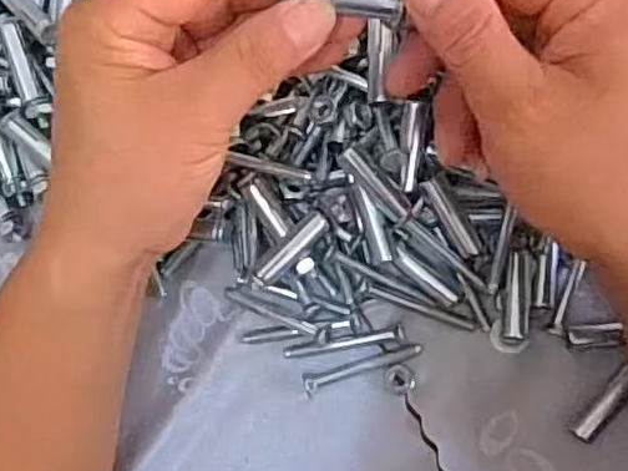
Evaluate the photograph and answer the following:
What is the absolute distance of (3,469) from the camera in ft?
0.885

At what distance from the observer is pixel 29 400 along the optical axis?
273 mm

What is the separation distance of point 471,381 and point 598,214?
11.9 centimetres

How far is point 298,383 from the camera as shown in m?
0.343

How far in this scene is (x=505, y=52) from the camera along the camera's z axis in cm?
25.1

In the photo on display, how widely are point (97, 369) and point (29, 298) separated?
41 millimetres

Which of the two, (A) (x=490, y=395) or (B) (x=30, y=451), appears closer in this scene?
(B) (x=30, y=451)

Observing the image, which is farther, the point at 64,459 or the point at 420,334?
the point at 420,334

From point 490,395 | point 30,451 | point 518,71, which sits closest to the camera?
point 518,71

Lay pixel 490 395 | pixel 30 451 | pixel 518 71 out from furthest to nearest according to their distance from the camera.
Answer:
pixel 490 395 > pixel 30 451 > pixel 518 71

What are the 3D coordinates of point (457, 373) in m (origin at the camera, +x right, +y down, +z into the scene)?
(0.065, 0.064, 0.340)

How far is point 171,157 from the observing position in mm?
252

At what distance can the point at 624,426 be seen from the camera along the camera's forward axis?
0.328 m

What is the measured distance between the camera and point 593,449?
1.080ft

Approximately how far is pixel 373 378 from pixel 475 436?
0.052 meters

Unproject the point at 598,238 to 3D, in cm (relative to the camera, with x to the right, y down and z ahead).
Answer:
(9.3, 0.2, 25.2)

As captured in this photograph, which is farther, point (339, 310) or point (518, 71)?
point (339, 310)

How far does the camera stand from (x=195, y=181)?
0.859 ft

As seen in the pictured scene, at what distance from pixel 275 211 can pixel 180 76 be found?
9.8cm

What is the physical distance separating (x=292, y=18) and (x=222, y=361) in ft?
0.537

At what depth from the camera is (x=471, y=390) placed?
0.338 metres

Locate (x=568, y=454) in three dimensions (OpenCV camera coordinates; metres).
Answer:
(0.112, 0.098, 0.331)

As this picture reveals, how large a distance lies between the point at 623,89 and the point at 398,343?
148 mm
